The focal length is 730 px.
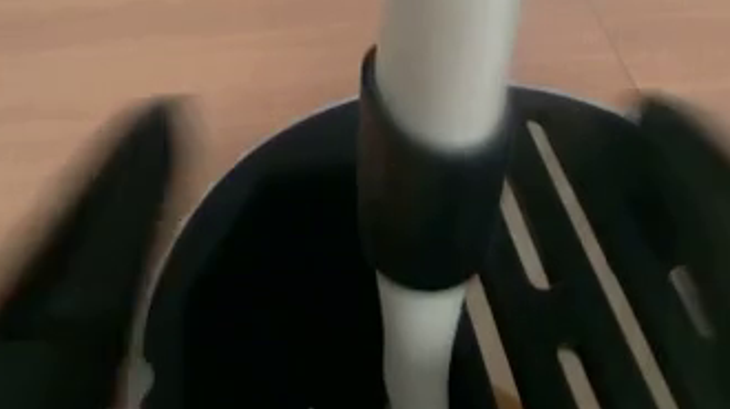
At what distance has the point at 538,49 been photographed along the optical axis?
530mm

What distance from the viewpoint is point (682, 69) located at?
529mm

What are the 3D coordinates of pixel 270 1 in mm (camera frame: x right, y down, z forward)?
(-73, -160, 550)

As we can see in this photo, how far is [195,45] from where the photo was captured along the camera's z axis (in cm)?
51.3

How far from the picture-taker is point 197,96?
0.48 meters

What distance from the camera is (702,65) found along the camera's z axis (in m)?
0.53

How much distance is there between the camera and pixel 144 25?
1.725ft

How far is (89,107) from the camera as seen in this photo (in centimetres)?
46.8

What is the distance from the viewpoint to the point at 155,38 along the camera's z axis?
1.695 feet

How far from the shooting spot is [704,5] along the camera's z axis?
23.01 inches

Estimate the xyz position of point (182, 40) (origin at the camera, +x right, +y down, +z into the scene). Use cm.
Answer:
(-13.3, -12.0, 51.6)

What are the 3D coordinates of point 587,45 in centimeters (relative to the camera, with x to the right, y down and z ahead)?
(16.9, -12.2, 53.9)
